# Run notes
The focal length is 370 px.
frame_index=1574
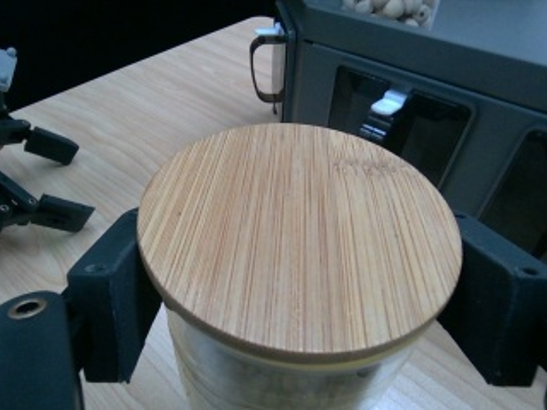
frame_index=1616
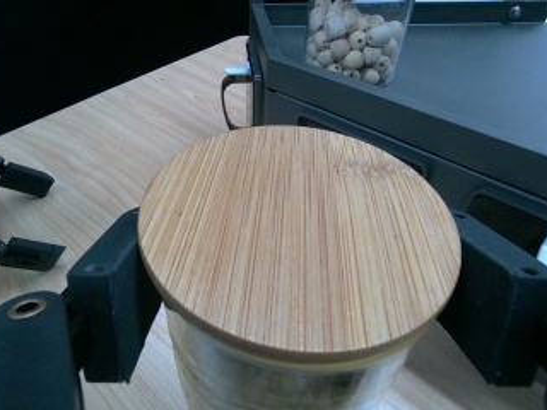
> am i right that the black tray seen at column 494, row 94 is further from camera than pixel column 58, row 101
No
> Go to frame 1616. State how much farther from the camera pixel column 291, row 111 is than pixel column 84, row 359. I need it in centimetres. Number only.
17.0
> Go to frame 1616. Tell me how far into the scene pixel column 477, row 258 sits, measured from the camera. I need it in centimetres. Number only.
7.6
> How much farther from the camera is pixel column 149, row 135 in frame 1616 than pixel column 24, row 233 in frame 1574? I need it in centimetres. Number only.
13.4
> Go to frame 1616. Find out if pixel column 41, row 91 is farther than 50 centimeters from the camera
Yes
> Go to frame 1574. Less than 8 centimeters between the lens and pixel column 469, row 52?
No
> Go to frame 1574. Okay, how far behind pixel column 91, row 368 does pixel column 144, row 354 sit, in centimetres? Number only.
15.0
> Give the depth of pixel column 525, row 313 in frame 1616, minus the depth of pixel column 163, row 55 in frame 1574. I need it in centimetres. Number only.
-44.8
